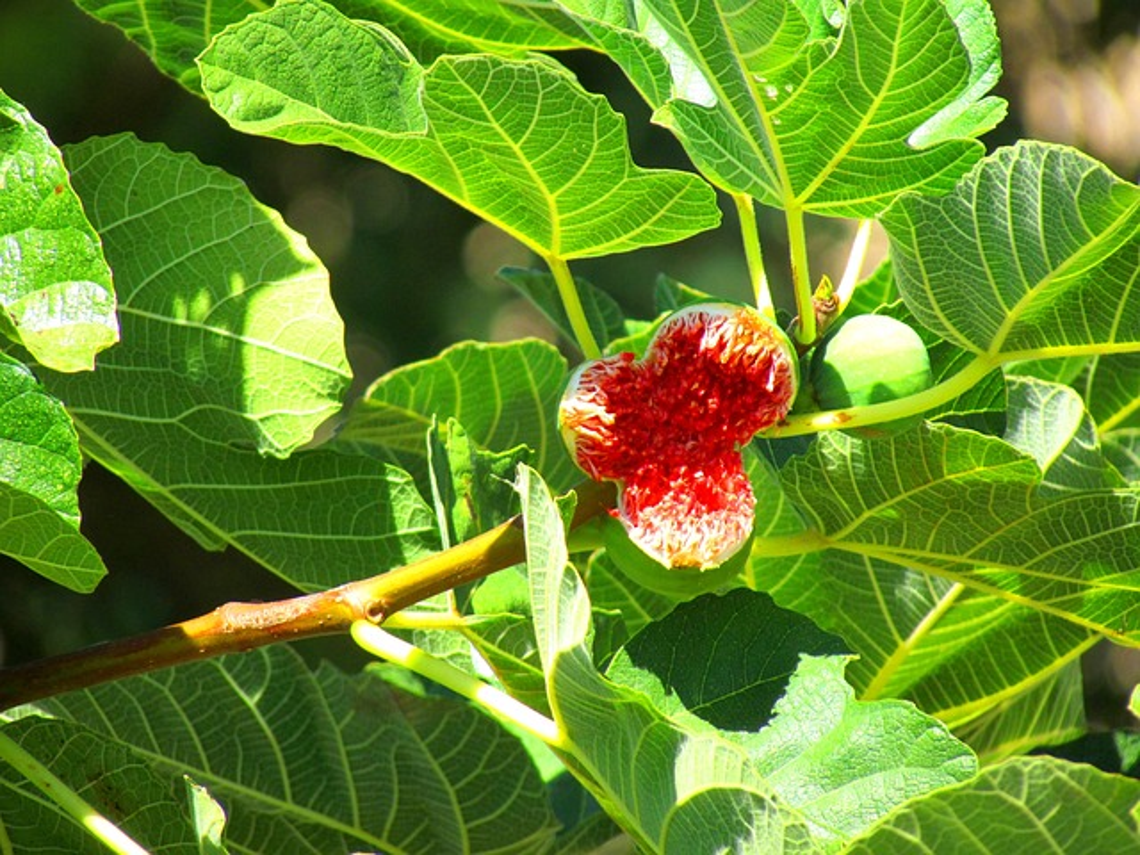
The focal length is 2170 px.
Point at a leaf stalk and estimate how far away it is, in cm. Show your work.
Pixel: (458, 683)
Edge pixels: (353, 626), (569, 745)
Span in the image = sqrt((569 - 353)**2 + (745 - 626)**2) = 247 px
True span ~ 5.9 cm
Distance from the camera = focal length * true span / span in the image = 2170 * 5.9 / 247 = 51.8 cm
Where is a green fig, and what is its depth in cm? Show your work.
Pixel: (870, 369)
Edge pixels: (811, 378), (928, 360)
Span in the image = sqrt((928 - 811)**2 + (378 - 360)**2) = 118 px
True span ~ 2.8 cm
Distance from the camera = focal length * true span / span in the image = 2170 * 2.8 / 118 = 51.5 cm
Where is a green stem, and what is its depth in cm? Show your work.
Pixel: (886, 407)
Edge pixels: (763, 435), (996, 366)
Span in the image = sqrt((996 - 763)**2 + (435 - 366)**2) = 243 px
True span ~ 5.9 cm
Distance from the camera = focal length * true span / span in the image = 2170 * 5.9 / 243 = 52.7 cm
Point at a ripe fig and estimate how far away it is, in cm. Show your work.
Pixel: (681, 428)
Edge pixels: (642, 549), (724, 303)
Span in the image = sqrt((724 - 642)**2 + (549 - 303)**2) = 259 px
True span ~ 6.3 cm
Distance from the camera = focal length * true span / span in the image = 2170 * 6.3 / 259 = 52.8 cm
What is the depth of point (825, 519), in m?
0.582
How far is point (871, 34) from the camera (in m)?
0.517
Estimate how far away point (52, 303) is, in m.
0.493
